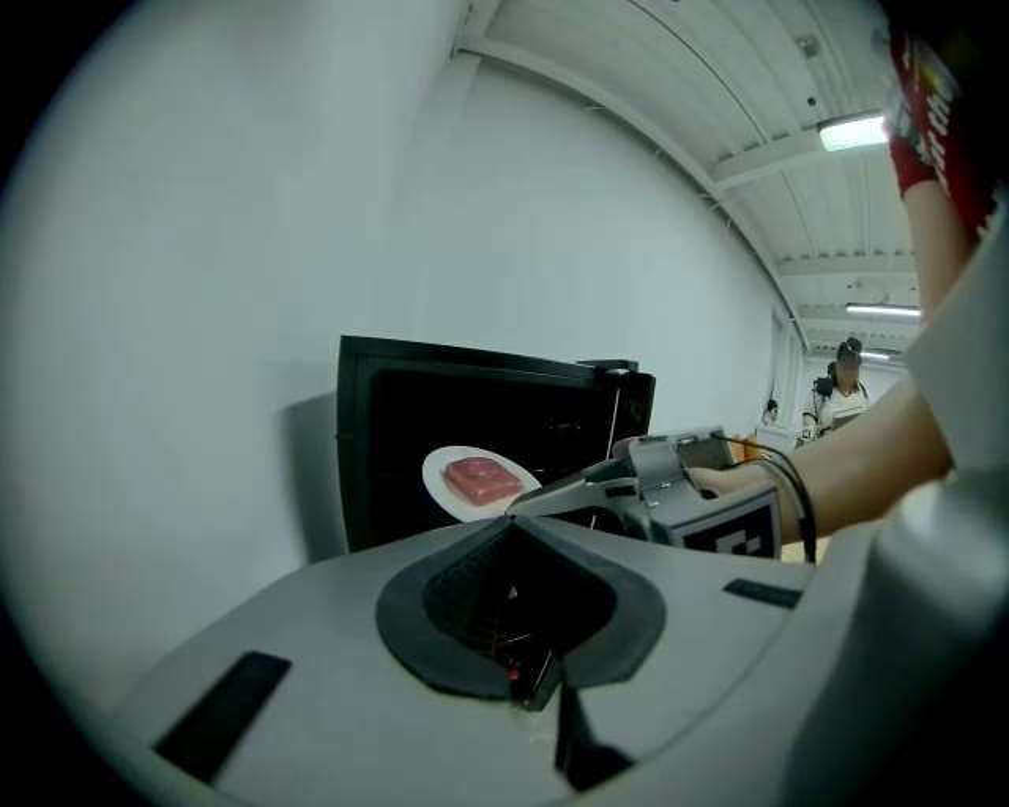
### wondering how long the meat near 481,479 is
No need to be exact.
0.07 m

